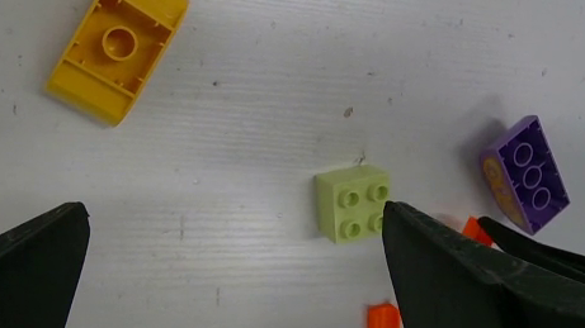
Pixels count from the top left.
> Depth to the purple brick near 519,167, please. I need it in inches. Digits only.
10.6
> Let's figure out how wide the purple brick near 519,167 is. I need it in inches. Digits only.
1.5
